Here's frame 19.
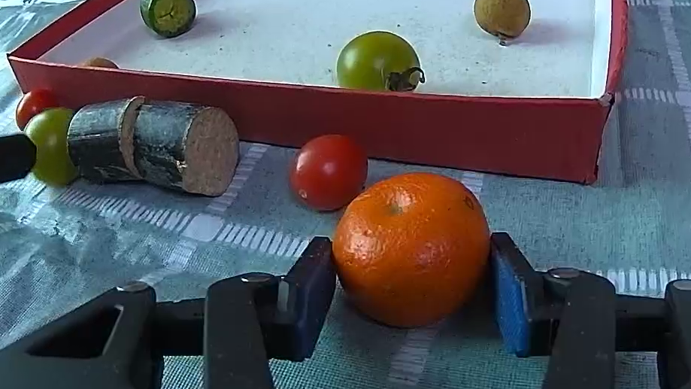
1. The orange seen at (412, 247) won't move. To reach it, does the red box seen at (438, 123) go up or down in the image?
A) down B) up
A)
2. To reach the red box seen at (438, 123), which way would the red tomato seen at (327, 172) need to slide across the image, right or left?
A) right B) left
A)
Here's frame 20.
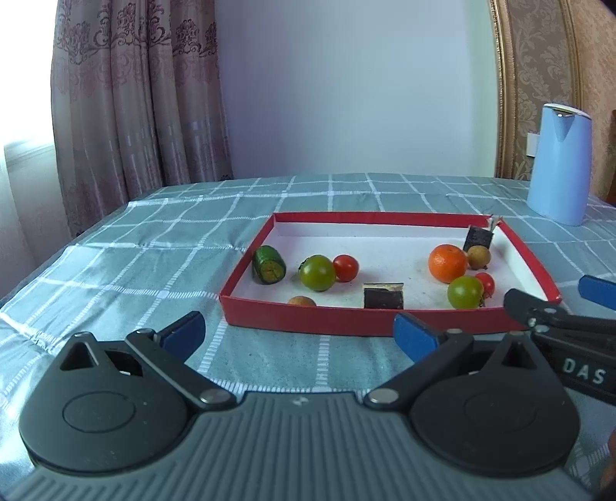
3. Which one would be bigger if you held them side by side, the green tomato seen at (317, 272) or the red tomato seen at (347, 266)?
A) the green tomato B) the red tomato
A)
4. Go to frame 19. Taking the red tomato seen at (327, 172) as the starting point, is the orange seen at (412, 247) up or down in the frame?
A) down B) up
A)
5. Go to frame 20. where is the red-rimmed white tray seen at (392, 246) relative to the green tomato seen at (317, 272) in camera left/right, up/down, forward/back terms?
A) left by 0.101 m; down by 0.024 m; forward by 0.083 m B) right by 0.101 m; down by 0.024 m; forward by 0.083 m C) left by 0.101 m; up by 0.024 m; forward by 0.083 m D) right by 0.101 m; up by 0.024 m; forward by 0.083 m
D)
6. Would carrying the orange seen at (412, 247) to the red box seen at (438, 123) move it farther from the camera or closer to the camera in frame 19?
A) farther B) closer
A)
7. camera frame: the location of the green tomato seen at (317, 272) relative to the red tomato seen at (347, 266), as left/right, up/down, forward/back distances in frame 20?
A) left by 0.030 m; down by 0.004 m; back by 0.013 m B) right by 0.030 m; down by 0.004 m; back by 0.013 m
A)
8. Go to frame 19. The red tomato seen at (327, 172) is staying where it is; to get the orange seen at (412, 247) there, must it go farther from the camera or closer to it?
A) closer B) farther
B)
